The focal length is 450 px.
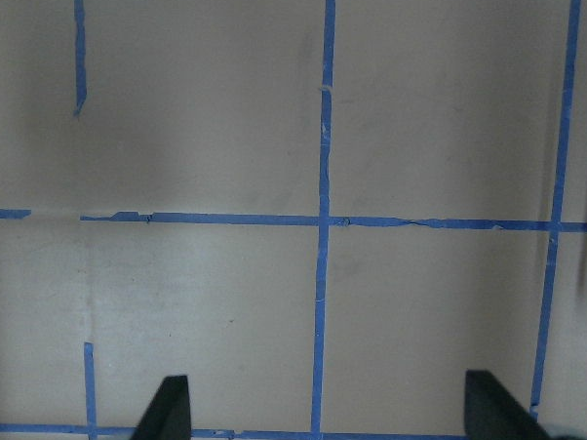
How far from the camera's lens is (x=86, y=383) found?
18.75 inches

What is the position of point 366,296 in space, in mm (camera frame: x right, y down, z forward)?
(75, 78, 467)

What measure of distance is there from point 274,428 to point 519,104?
1.364 ft

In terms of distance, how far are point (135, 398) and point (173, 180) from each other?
235mm

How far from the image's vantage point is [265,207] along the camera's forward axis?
1.492ft

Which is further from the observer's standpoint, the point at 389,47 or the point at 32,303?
the point at 32,303

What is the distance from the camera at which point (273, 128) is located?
17.53 inches

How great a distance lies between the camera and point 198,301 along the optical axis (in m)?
0.466

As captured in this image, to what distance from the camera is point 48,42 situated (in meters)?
0.434

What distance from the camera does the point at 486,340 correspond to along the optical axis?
0.474 meters

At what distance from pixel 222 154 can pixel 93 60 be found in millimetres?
154

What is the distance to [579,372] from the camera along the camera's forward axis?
0.479 metres

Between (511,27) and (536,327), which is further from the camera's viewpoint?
(536,327)

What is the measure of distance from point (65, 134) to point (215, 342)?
10.15 inches

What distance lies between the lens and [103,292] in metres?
0.464

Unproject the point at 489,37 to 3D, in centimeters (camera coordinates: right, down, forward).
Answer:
(18.8, -17.5, 43.6)

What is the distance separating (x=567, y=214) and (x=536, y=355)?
151 mm

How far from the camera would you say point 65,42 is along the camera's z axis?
43.4 cm

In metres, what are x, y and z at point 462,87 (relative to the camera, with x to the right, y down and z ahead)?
(0.164, -0.129, 0.441)

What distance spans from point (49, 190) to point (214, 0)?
248 millimetres

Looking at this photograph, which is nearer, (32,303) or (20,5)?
(20,5)
